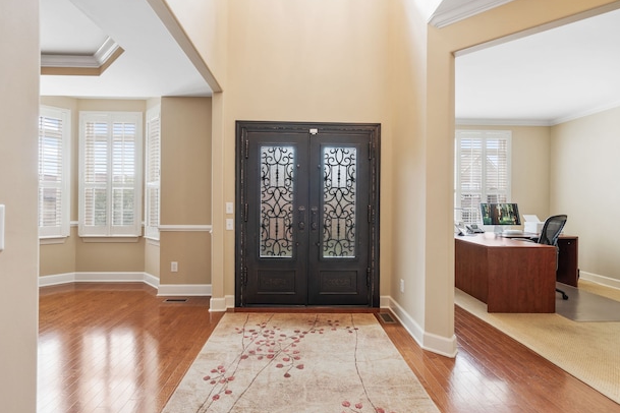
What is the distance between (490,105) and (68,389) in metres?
6.50

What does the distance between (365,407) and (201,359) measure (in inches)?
54.0

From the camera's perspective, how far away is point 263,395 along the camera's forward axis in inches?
85.7

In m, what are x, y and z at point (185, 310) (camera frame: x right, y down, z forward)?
(-1.47, 1.23, 3.80)

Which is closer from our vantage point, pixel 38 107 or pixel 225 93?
pixel 38 107

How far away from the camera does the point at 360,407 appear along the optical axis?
6.78 feet

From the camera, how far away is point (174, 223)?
4.38 m

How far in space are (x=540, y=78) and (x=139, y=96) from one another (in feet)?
17.9

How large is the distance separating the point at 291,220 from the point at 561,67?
384cm

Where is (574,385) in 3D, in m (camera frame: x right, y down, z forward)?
(1.92, 1.30, 2.38)

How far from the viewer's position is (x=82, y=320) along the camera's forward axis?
3459 millimetres

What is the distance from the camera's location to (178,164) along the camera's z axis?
4368 mm

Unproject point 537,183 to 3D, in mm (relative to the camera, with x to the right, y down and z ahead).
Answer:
(4497, -457, 6423)

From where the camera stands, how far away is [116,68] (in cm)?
346

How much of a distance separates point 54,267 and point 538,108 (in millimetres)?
8295

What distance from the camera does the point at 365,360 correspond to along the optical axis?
2653 millimetres

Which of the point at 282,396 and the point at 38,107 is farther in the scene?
the point at 282,396

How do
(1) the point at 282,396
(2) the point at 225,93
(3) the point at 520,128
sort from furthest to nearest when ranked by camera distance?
(3) the point at 520,128, (2) the point at 225,93, (1) the point at 282,396

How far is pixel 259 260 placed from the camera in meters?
3.91

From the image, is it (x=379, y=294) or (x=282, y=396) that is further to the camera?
(x=379, y=294)

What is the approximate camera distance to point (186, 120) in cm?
437

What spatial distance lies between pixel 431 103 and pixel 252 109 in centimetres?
205

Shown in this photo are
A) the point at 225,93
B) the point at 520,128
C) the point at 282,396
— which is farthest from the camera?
the point at 520,128
